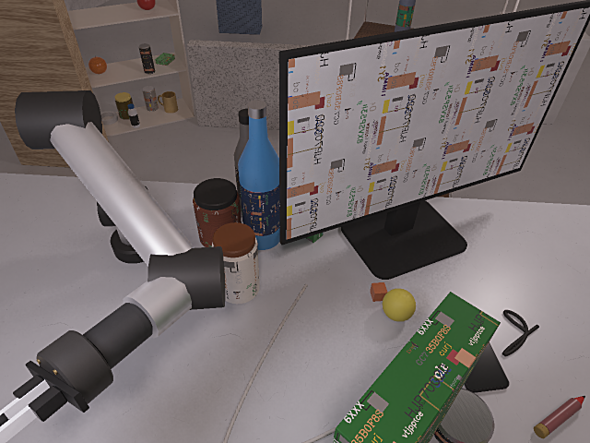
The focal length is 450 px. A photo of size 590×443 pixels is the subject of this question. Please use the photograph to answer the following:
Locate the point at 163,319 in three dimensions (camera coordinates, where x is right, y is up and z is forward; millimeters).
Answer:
(-134, -100, 458)

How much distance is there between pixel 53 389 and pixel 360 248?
0.615m

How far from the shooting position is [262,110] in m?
0.710

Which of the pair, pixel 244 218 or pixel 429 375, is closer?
pixel 429 375

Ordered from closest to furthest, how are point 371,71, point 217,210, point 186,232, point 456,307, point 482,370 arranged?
point 456,307 → point 371,71 → point 482,370 → point 217,210 → point 186,232

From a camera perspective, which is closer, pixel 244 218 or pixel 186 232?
pixel 244 218

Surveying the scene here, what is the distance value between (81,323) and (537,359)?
765 millimetres

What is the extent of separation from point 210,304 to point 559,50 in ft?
2.305

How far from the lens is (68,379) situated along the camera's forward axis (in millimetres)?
383

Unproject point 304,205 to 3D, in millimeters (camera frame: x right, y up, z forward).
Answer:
(16, 26, 736)

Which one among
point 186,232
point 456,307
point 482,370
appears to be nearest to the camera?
point 456,307

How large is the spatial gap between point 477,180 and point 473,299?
0.795ft

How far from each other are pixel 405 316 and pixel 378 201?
0.206 m

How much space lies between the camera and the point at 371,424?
36.4 cm

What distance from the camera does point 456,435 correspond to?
0.612 metres

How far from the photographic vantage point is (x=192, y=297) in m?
0.484

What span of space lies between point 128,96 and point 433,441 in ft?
7.349

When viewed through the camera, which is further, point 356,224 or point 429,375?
point 356,224

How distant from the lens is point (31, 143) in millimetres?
544

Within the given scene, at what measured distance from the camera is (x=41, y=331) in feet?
2.472

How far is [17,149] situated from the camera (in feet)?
6.730

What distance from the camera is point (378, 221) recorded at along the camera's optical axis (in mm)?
951

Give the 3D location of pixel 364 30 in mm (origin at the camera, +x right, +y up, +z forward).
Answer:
(278, 761, 1793)
